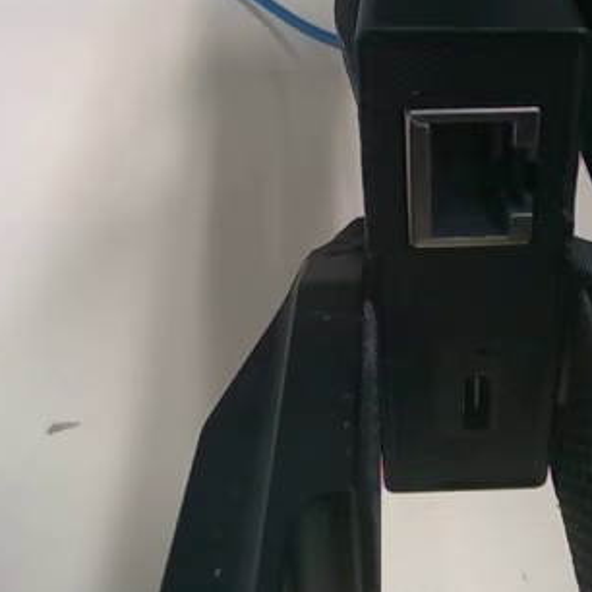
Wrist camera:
width of the empty port at [471, 175] in scene - 13 millimetres
range to the empty port at [471, 175] - 76 millimetres
